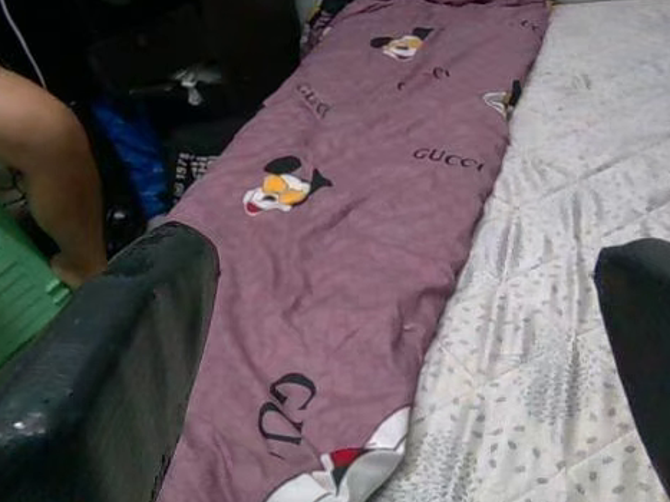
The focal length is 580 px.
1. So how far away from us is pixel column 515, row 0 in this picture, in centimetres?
108.8 cm.
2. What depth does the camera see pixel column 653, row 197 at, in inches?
25.2 in.
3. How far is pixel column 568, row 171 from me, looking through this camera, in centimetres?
71.2 cm.
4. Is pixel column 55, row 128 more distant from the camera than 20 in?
Yes.
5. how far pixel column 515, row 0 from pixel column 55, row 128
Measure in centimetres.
85.2 cm.
